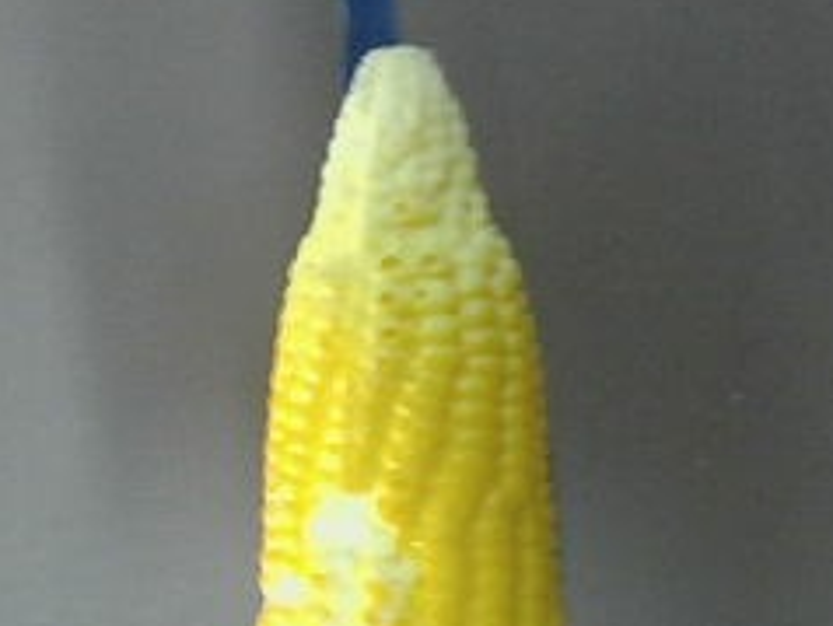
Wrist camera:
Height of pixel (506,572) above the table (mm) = 43
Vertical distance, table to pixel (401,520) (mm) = 45
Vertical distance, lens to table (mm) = 284
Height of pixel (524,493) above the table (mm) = 38
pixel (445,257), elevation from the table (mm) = 39
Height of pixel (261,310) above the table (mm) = 0
